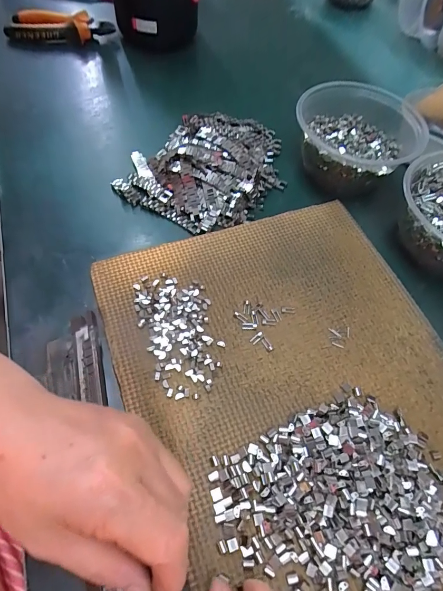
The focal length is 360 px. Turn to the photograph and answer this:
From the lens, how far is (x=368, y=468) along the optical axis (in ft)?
0.772

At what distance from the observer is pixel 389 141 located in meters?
0.401

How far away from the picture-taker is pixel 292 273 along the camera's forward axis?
1.081ft

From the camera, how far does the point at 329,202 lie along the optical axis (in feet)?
1.241

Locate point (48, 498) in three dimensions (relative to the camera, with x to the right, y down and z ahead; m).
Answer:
(-0.074, 0.087, 0.153)

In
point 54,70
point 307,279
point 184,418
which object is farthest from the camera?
point 54,70

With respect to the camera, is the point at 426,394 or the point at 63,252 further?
the point at 63,252

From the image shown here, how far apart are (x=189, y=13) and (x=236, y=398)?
52.4 centimetres

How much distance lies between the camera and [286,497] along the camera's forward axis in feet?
0.761

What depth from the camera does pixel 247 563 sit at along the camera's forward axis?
0.710 ft

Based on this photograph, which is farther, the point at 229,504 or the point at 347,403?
the point at 347,403

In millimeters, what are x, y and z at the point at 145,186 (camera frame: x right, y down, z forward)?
(-79, -113, 368)

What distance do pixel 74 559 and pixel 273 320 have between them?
8.07 inches

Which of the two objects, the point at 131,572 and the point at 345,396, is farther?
the point at 345,396

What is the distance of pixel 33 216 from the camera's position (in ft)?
1.164

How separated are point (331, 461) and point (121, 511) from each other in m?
0.145

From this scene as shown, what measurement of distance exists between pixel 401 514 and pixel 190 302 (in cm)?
20.8

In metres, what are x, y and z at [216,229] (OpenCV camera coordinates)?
(-0.005, -0.066, 0.355)

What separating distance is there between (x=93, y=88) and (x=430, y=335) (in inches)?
19.44

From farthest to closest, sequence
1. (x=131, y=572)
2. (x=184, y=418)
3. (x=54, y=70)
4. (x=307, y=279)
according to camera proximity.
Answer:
(x=54, y=70) > (x=307, y=279) > (x=184, y=418) > (x=131, y=572)

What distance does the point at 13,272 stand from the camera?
31.6 centimetres

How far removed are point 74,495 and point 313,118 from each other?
41.8 cm

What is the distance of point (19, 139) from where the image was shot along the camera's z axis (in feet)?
1.395
